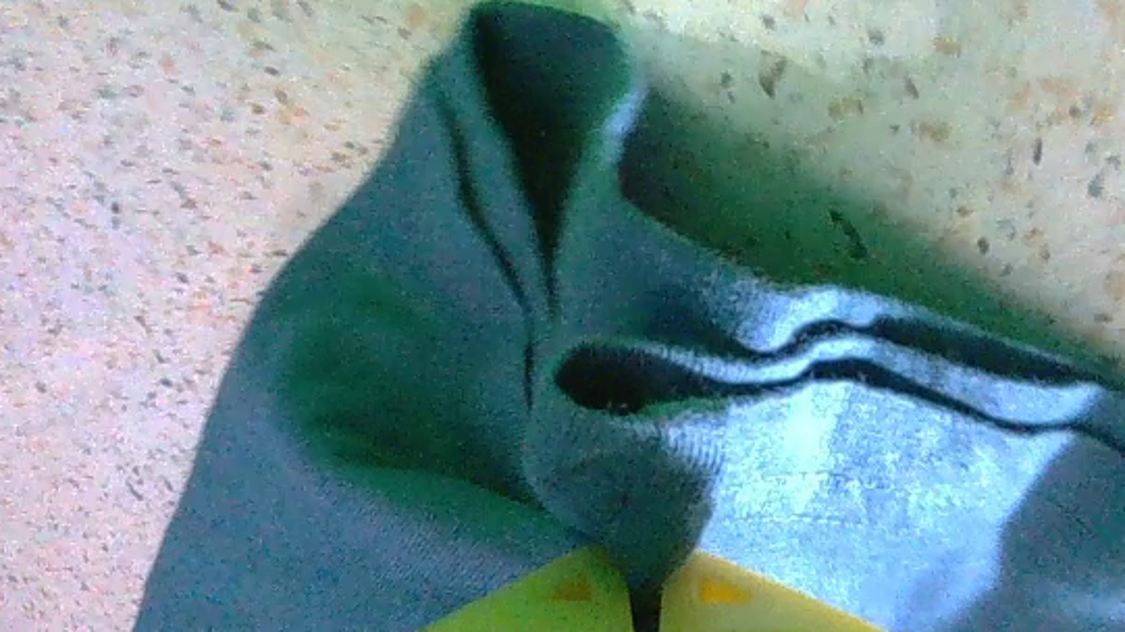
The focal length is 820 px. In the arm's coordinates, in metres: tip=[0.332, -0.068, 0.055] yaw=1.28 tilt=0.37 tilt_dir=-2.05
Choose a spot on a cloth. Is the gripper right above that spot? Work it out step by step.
Cloth: pixel (500, 375)
Going straight down, the gripper lands at: (715, 471)
Offset right in the picture ≈ -0.041 m
Offset up in the picture ≈ 0.001 m
Picture right, in the arm's axes = (cos(yaw), sin(yaw)) = (cos(1.28), sin(1.28)) = (0.287, 0.958)
Picture up, in the arm's axes = (-sin(yaw), cos(yaw)) = (-0.958, 0.287)
Move = offset right × picture right + offset up × picture up = -0.041 × (0.287, 0.958) + 0.001 × (-0.958, 0.287) = (-0.013, -0.039) m
Target = tip + move = (0.332, -0.068) + (-0.013, -0.039) = (0.319, -0.107) m
Distance to move = √((-0.013)² + (-0.039)²) = 0.041 m
Lined up (within 0.02 m)? 0.041 ≥ 0.02, so no
